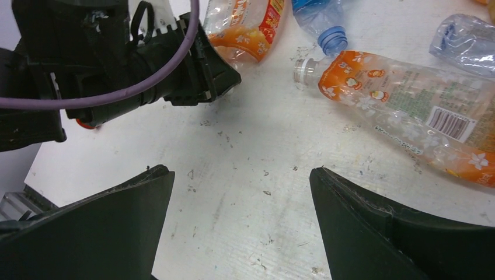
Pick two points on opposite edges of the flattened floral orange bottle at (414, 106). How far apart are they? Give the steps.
Real span ≈ 7.7 cm
Edge pixels: (403, 145), (426, 67)
Apparent span = √((426 - 403)² + (145 - 67)²) = 81 px
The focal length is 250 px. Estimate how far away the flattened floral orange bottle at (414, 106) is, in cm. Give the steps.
Distance from the camera = focal length · real span / apparent span = 250 · 7.7 / 81 = 23.8 cm
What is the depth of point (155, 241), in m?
0.12
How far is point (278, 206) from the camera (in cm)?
29.4
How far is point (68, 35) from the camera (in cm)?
17.6
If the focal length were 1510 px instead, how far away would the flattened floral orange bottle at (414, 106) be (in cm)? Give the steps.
Distance from the camera = focal length · real span / apparent span = 1510 · 7.7 / 81 = 143.5 cm
